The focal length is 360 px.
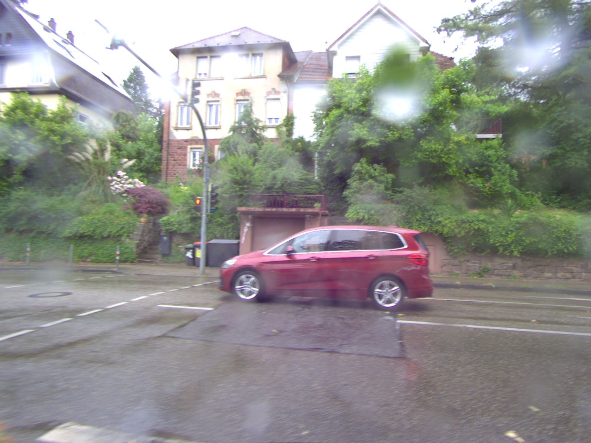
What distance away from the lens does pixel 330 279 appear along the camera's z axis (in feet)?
23.2

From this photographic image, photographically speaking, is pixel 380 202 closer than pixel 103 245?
Yes

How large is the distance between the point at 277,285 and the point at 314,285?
0.73m

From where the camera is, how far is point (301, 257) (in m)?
7.22

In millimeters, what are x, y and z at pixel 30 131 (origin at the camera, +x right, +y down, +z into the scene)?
(-13362, -4383, 18444)

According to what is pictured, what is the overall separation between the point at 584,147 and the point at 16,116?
1068 inches

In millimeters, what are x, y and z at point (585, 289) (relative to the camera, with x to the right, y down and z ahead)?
(9062, 2028, 11293)

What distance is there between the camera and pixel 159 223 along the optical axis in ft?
55.8

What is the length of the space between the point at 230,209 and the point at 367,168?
6.65m

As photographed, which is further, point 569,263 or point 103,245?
point 103,245

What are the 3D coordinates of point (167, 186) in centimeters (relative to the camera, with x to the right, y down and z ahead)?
(-841, -217, 2388)

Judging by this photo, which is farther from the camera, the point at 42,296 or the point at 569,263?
the point at 42,296

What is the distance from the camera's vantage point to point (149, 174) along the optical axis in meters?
25.9

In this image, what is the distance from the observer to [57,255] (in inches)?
682

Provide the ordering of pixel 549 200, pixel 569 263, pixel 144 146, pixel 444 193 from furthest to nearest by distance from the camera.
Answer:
pixel 144 146 > pixel 549 200 > pixel 444 193 > pixel 569 263

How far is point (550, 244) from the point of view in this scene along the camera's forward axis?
13.1m

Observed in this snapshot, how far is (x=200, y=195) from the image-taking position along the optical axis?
1411cm

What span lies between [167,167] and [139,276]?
33.7ft

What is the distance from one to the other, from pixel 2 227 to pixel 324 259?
59.7 ft

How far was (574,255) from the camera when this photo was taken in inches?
522

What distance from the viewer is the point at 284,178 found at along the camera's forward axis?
690 inches

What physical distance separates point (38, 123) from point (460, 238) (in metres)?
20.1

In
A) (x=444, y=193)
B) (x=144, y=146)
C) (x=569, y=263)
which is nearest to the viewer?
(x=569, y=263)
